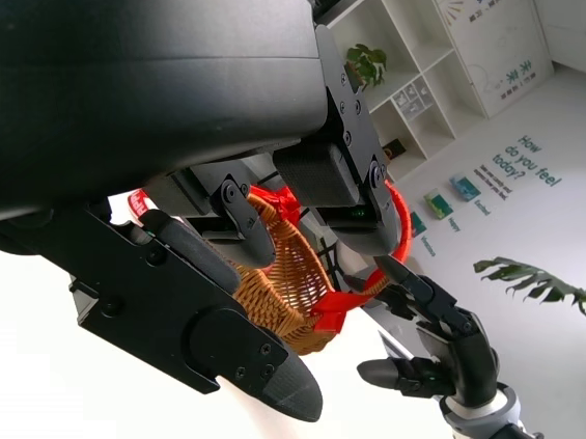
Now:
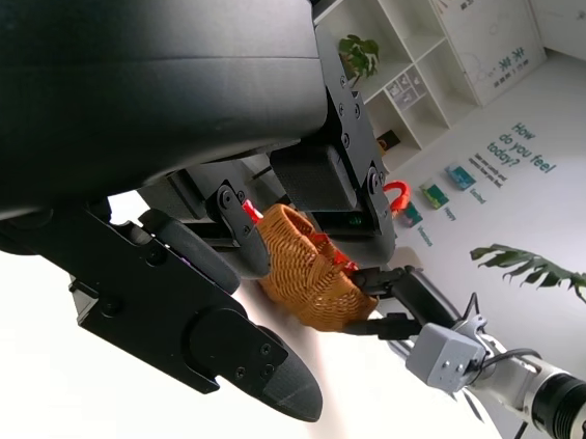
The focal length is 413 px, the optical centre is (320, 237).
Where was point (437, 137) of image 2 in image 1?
[442, 147]
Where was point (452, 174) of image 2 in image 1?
[457, 185]
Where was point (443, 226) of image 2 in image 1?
[447, 237]
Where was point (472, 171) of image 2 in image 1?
[477, 183]
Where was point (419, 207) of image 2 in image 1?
[423, 216]
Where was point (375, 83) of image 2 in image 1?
[382, 92]
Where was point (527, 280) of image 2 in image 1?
[530, 295]
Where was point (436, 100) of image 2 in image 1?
[442, 110]
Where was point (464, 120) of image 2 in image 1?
[470, 132]
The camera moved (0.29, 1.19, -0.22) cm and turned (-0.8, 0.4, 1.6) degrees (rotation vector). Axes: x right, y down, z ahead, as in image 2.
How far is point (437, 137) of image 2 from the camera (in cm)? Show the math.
In image 1: (442, 147)
Lens distortion: small
Corrected for the turn = (442, 147) rotated by (0.8, -0.4, -1.6) degrees = (437, 138)
Disparity in y = 138 − 137 = 1 px, too small to triangulate
Depth ≈ 397.4 cm
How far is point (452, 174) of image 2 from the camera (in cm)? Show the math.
In image 1: (457, 185)
Lens distortion: small
Corrected for the turn = (457, 185) rotated by (0.8, -0.4, -1.6) degrees = (452, 175)
Disparity in y = 175 − 174 = 1 px, too small to triangulate
Depth ≈ 361.7 cm
